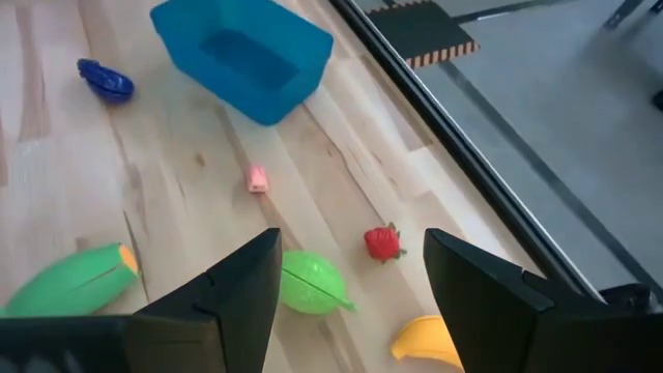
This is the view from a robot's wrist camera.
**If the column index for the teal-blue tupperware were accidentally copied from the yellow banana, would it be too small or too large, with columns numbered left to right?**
Too large.

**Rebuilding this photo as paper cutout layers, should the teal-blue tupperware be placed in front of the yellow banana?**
No.

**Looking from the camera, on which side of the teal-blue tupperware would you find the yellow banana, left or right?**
Right.

